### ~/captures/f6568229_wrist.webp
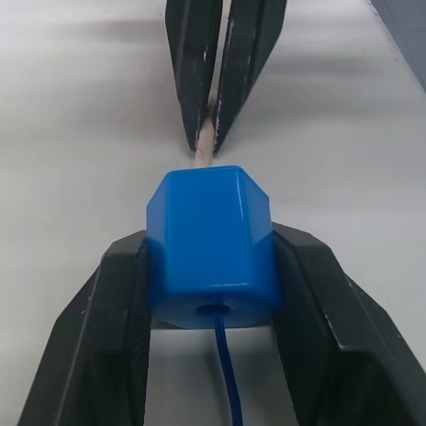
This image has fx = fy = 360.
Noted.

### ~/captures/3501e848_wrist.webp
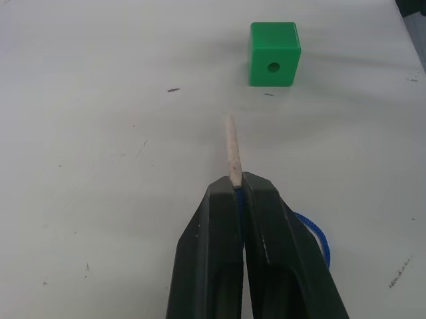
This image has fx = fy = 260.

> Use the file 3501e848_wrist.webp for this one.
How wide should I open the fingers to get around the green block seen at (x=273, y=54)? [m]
That'd be about 0.030 m.
